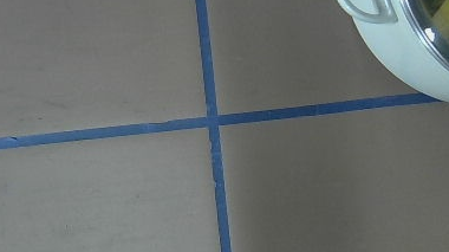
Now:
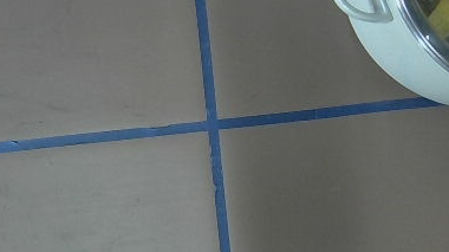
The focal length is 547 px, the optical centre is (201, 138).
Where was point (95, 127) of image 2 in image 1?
[94, 123]
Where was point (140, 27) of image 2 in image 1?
[139, 23]
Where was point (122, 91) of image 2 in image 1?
[121, 87]
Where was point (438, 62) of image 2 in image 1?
[441, 62]
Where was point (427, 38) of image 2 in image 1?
[430, 34]
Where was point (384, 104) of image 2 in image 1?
[386, 101]
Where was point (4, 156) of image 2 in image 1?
[2, 153]
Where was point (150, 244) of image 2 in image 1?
[150, 241]
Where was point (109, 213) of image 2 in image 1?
[108, 210]
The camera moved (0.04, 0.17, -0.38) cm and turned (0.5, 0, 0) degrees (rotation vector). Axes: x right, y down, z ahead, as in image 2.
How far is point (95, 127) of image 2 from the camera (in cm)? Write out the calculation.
Same point in image 1: (94, 123)
Lens distortion: small
With the camera's turn undone = (94, 123) rotated by (-0.5, 0, 0) degrees = (94, 128)
Shift in x = 94 − 95 = -1 px, too small to triangulate
Depth ≈ 51.9 cm
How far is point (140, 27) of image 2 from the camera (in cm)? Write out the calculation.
Same point in image 1: (139, 23)
Lens distortion: small
With the camera's turn undone = (139, 23) rotated by (-0.5, 0, 0) degrees = (139, 28)
Shift in x = 139 − 140 = -1 px, too small to triangulate
Depth ≈ 50.9 cm
